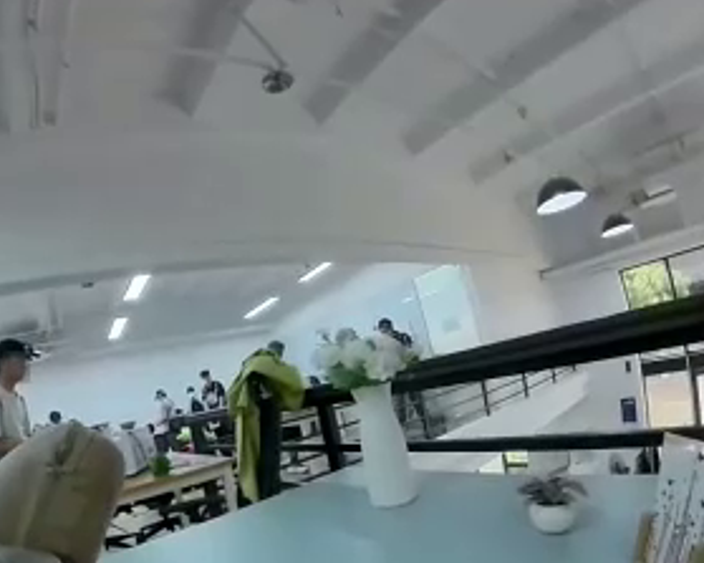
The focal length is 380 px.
How much deeper does the spot at pixel x=427, y=190 sit in the image than the small plant pot at x=553, y=503? Answer: roughly 4.82 m
How much deeper does the spot at pixel x=422, y=220 sit in the image than the spot at pixel x=13, y=177? Answer: roughly 2.82 m
How much deeper does the spot at pixel x=427, y=74 sit in the image than the spot at pixel x=193, y=253? Answer: roughly 1.28 m
How much deeper does the spot at pixel x=326, y=112 sit in the image than the spot at pixel x=223, y=66? Answer: roughly 1.08 m
how far is the small plant pot at x=553, y=503 from the spot at pixel x=193, y=253 in real life Answer: roughly 2.80 m
